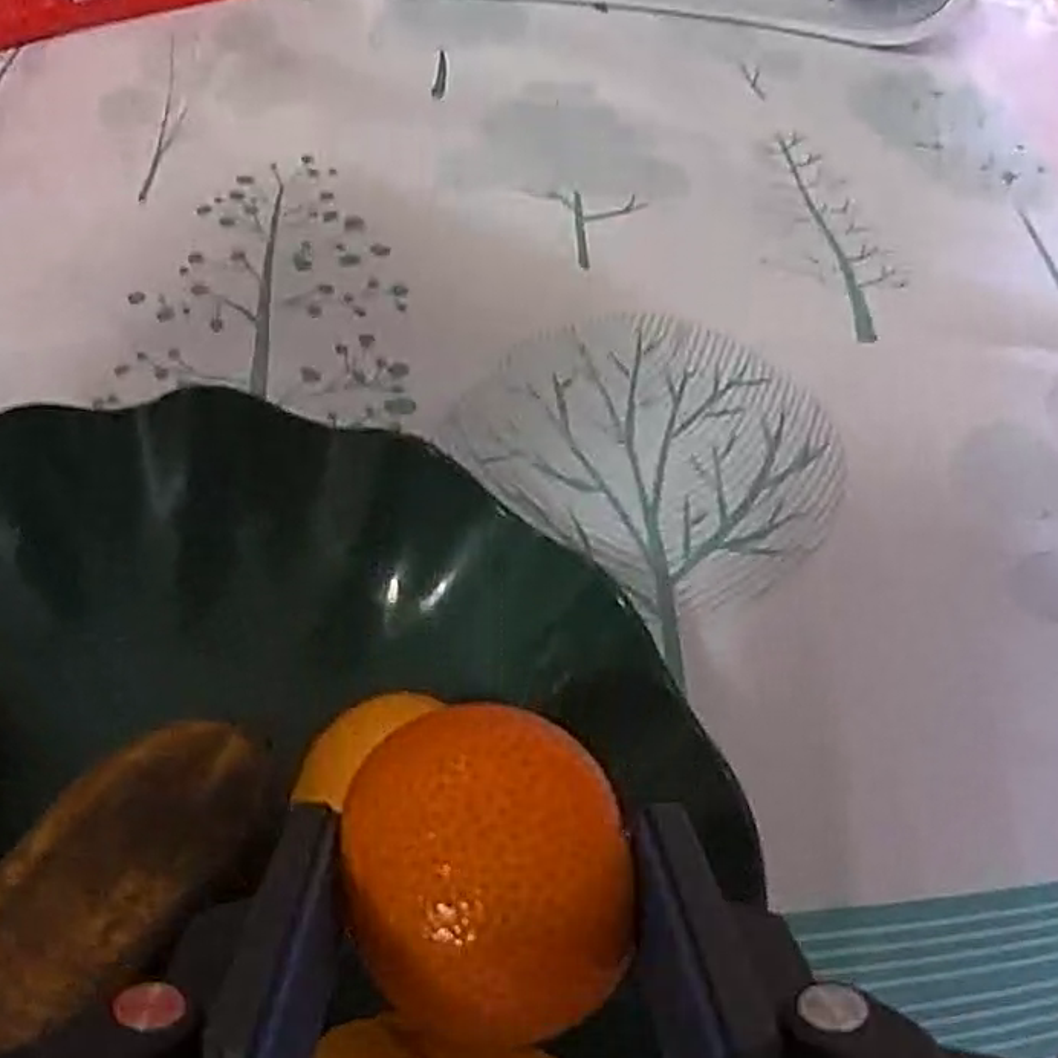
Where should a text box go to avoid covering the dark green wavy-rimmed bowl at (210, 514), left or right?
right
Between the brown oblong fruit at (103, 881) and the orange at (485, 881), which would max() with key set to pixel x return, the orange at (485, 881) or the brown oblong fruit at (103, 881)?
the orange
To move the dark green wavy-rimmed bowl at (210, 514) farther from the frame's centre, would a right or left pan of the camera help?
right
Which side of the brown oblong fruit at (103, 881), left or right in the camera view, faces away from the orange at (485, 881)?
left
